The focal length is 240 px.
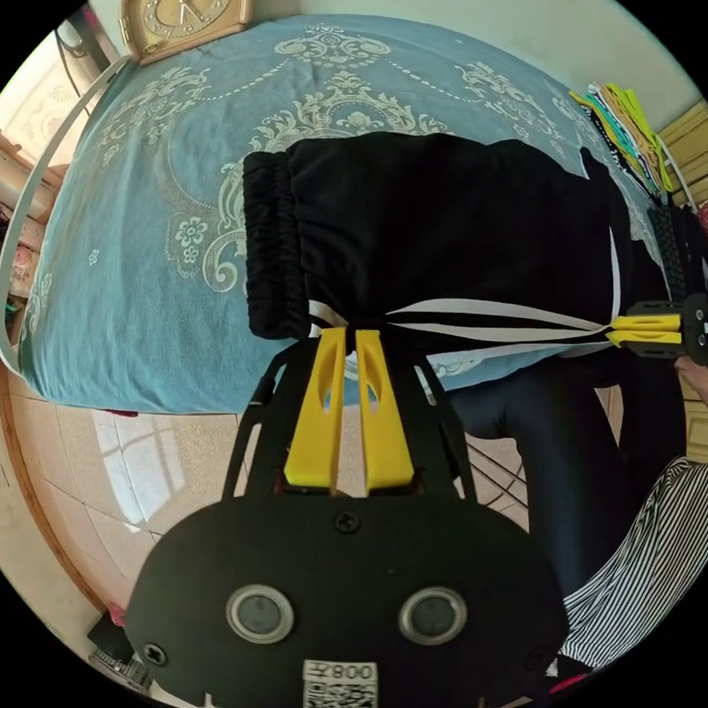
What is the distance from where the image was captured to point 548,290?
0.331 metres

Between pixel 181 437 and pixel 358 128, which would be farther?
pixel 181 437

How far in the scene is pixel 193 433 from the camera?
1.064 m

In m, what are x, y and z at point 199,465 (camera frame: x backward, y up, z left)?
(-1.068, -0.616, 0.834)

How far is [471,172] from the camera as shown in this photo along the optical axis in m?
0.326

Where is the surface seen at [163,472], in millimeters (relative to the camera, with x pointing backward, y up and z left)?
(-1051, -723, 1118)

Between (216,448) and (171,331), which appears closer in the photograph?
(171,331)

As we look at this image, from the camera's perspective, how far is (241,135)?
0.306 metres

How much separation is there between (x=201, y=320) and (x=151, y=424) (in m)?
1.267

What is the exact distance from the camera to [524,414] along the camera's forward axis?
0.419 meters

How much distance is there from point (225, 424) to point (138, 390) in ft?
2.907

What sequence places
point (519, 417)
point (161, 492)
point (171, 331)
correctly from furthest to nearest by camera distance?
point (161, 492) → point (519, 417) → point (171, 331)

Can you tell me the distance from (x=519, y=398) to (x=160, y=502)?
188.9cm

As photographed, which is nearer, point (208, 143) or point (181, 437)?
point (208, 143)

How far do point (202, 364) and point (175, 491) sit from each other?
1393mm

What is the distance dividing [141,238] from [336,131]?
1.322 feet

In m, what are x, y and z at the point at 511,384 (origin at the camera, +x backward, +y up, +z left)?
(-0.456, -0.070, -0.340)

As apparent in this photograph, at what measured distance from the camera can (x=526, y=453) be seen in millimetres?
411

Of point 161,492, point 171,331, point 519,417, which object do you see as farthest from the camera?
point 161,492

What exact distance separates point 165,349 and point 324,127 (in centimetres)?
47.9

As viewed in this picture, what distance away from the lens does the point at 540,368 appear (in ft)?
1.332

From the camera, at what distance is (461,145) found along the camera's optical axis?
1.059 ft

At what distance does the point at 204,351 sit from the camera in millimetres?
302
